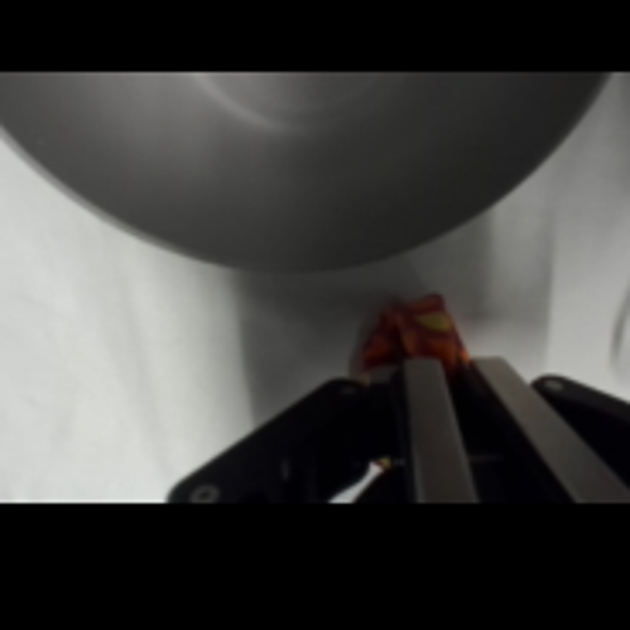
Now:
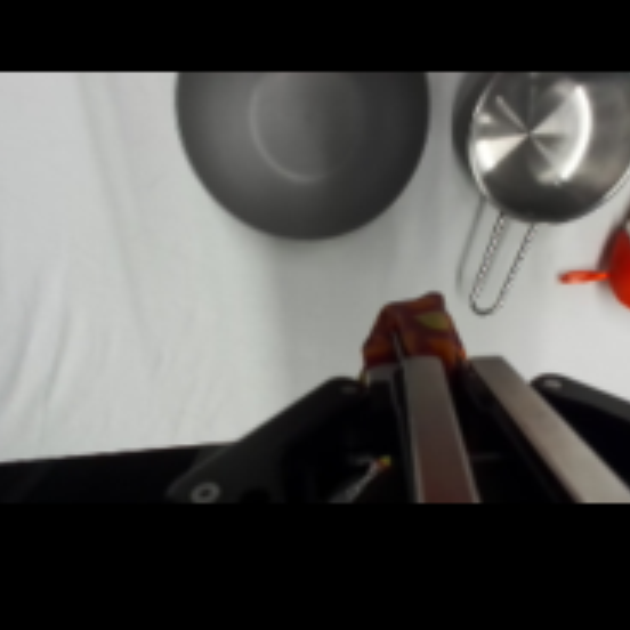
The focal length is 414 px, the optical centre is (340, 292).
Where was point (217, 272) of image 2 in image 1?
[112, 336]
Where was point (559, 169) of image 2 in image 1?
out of view
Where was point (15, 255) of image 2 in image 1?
out of view
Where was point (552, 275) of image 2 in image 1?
out of view
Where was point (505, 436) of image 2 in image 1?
on the gripper
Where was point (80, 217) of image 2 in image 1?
out of view
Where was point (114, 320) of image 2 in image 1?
out of view
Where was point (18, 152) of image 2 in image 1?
out of view
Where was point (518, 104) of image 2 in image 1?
out of view
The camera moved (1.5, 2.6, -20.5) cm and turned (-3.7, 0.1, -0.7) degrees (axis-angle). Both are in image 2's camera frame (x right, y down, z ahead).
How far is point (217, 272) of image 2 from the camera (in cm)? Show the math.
Match in image 1: (112, 336)
Lens distortion: small
Without the rotation = (112, 336) rotated by (3.7, -0.1, 0.7) degrees = (112, 306)
Parallax in x = 112 - 217 = -105 px
Pixels from centre = 112 - 340 = -228 px
Depth = (focal length * move right - pixels from centre * move ahead) / parallax = (414 * 1.5 - (-228) * (-20.5)) / (-105) = (621 - 4674) / (-105) = -4053 / (-105) = 38.6 cm
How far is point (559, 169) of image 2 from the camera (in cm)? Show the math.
Match in image 1: out of view, so can't triangulate
Depth: about 35.4 cm
